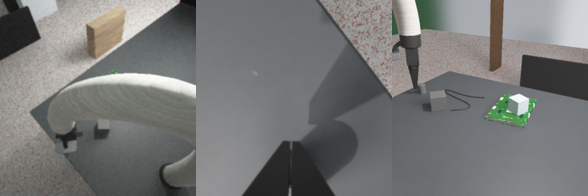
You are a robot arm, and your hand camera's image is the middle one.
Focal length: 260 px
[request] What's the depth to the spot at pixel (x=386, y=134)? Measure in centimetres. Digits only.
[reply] 15.1
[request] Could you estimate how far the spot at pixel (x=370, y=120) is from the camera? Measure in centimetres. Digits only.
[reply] 14.9
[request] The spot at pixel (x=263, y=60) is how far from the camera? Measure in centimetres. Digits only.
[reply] 14.4
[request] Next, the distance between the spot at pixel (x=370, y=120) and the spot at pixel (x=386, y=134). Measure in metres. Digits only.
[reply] 0.013
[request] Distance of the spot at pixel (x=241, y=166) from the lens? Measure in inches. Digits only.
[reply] 6.1
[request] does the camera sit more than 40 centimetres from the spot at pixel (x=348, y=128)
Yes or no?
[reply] no
